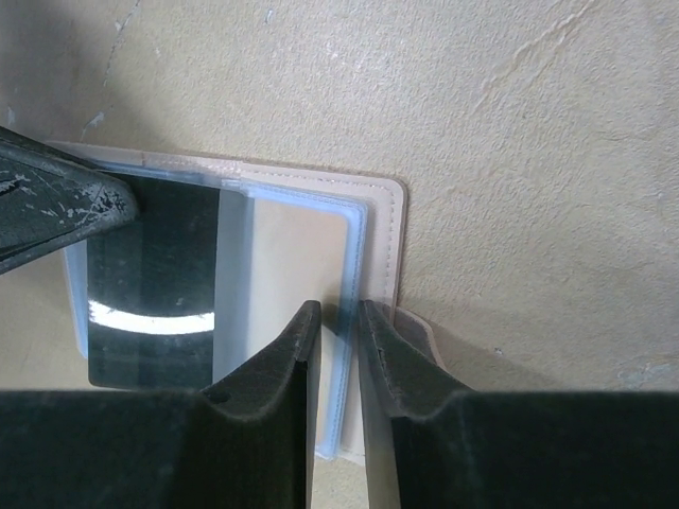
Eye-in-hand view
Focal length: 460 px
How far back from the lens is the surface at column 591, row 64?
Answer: Its depth is about 11.1cm.
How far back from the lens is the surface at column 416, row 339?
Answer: Its depth is about 15.0cm.
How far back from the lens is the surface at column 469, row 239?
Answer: Its depth is about 13.5cm.
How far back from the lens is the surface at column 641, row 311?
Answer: Its depth is about 12.1cm.
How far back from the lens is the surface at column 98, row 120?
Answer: Its depth is about 18.3cm.
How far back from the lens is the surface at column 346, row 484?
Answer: Its depth is about 18.1cm.
